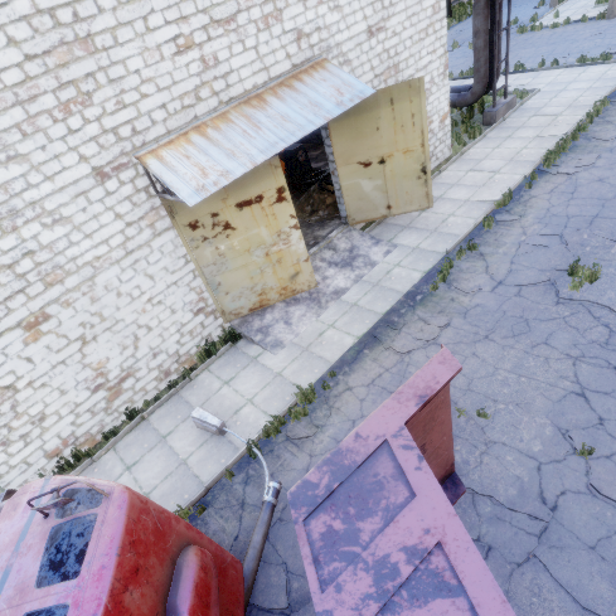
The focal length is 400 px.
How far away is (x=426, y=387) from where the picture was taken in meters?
4.80

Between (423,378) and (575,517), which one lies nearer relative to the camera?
(423,378)

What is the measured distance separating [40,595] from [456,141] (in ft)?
64.5

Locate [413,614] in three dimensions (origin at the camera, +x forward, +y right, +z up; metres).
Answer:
(3.18, 0.83, -2.45)

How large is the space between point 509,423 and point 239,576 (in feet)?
17.5

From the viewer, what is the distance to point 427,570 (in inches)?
133

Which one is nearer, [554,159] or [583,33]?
[554,159]

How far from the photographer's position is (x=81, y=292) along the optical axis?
28.0ft

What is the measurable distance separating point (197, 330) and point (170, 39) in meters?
6.69

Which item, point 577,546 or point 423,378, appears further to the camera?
point 577,546

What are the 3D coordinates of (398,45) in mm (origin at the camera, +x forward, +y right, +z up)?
(13291, 2791, 8212)

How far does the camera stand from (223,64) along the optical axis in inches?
371

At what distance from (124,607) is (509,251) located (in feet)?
37.6

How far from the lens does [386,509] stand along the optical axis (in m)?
3.85

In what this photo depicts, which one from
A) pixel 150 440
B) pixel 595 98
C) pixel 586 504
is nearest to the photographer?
pixel 586 504

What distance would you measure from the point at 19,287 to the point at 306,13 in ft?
31.2

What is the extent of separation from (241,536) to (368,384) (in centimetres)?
403

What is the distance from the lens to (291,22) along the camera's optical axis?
10364 millimetres

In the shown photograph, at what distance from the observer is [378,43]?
12648mm

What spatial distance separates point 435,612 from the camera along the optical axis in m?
3.15

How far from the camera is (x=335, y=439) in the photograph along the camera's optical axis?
8.19 metres

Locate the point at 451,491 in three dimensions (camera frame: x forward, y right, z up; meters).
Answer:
(6.73, 2.36, -3.07)

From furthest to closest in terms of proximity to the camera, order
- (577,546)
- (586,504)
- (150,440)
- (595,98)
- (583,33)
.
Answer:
(583,33)
(595,98)
(150,440)
(586,504)
(577,546)
